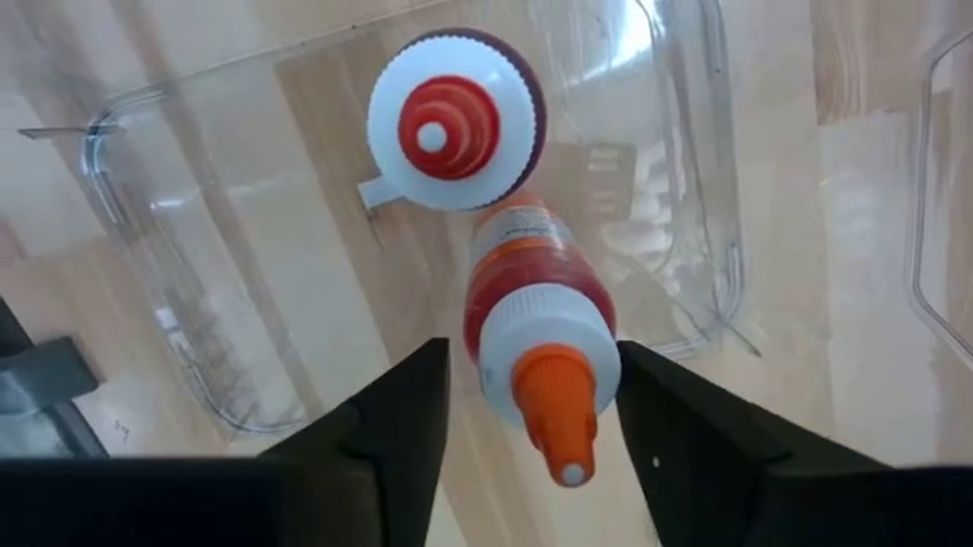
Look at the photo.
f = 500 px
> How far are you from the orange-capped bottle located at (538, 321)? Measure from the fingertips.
It measures 2.2 cm.
